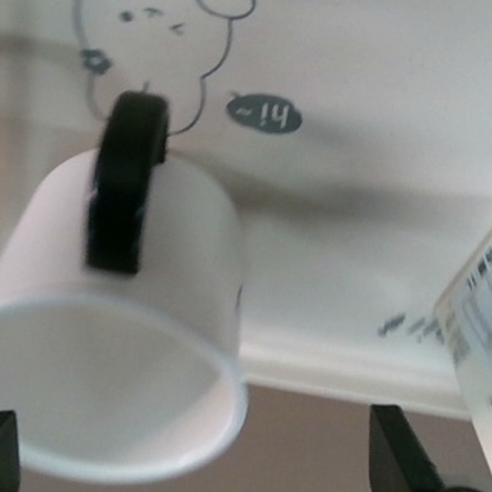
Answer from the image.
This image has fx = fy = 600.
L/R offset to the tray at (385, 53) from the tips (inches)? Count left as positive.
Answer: -2.4
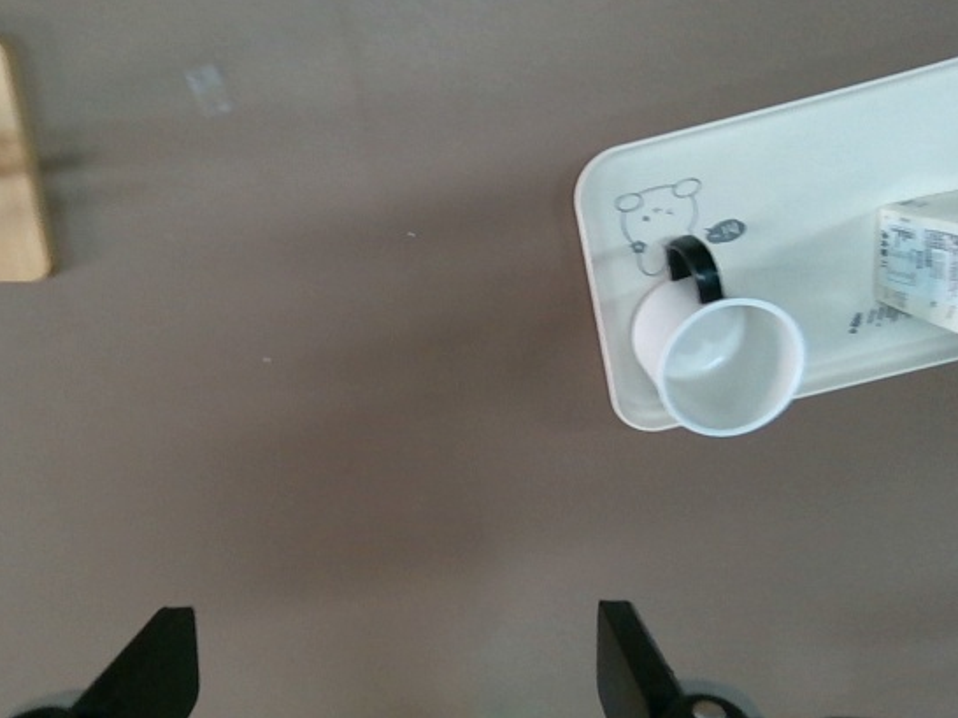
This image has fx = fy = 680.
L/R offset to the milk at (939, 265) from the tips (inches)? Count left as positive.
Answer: -12.9
